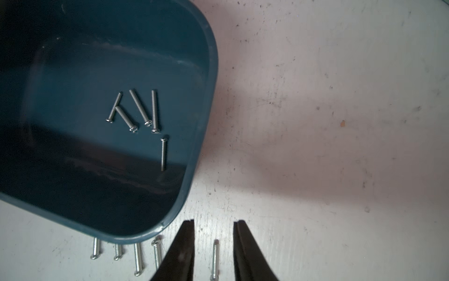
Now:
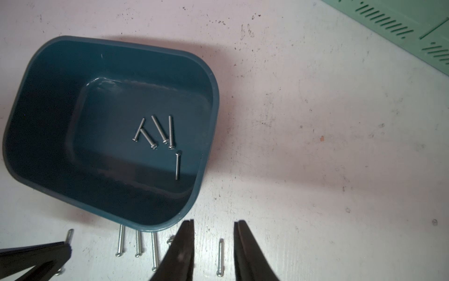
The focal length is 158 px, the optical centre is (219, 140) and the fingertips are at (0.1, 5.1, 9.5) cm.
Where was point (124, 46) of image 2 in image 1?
out of view
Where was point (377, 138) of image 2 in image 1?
[410, 124]
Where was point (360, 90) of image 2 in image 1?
[395, 63]
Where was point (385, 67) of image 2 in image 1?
[429, 33]
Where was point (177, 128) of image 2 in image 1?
[162, 107]
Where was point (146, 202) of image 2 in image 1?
[124, 199]
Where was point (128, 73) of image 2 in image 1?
[97, 33]
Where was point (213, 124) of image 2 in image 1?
[208, 100]
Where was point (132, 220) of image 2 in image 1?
[103, 230]
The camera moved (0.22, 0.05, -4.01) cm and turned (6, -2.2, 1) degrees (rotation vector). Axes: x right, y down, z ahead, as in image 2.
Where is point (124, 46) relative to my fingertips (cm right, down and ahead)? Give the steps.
Match in image 1: out of view, so can't triangulate
Depth by eye ≈ 17.2 cm
Right of the camera ≈ -10.3 cm
Down from the camera ≈ -9.5 cm
From the fingertips = (right, down, depth) - fingertips = (-10.3, -9.5, 17.2) - (0.1, 5.1, 9.5) = (-10.4, -14.6, 7.7) cm
Between the fingers? no
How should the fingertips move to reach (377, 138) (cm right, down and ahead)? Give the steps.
Match in image 1: (410, 124)
Lens distortion: small
Without the rotation = (410, 124) rotated by (-6, 2.2, -1) degrees = (424, 137)
Shift in x = 424 - 377 = 47 px
Pixels from centre = 424 - 219 = 205 px
Depth = (focal length × move right - pixels from centre × move ahead) / shift = (158 × 0.22 - 205 × (-4.01)) / 47 = (34.76 - (-822.05)) / 47 = 856.81 / 47 = 18.2 cm
Right of the camera ≈ 18.4 cm
Down from the camera ≈ -0.2 cm
From the fingertips = (right, down, depth) - fingertips = (18.4, -0.2, 18.2) - (0.1, 5.1, 9.5) = (18.3, -5.3, 8.7) cm
Between the fingers? no
